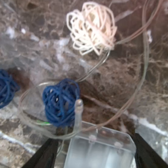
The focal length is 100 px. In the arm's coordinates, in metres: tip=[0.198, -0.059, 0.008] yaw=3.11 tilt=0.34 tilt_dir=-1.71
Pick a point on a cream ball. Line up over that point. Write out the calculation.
Cream ball: pixel (91, 26)
Where the gripper would land: (94, 138)
Offset right in the image ≈ -0.002 m
Offset up in the image ≈ 0.090 m
Image right, in the arm's axes = (cos(yaw), sin(yaw)) = (cos(3.11), sin(3.11)) = (-1.000, 0.032)
Image up, in the arm's axes = (-sin(yaw), cos(yaw)) = (-0.032, -1.000)
Move = offset right × image right + offset up × image up = -0.002 × (-1.000, 0.032) + 0.090 × (-0.032, -1.000) = (-0.001, -0.090) m
Target = tip + move = (0.198, -0.059) + (-0.001, -0.090) = (0.197, -0.149) m
Distance to move = √((-0.001)² + (-0.090)²) = 0.090 m
Already lined up (within 0.02 m)? 0.090 ≥ 0.02, so no
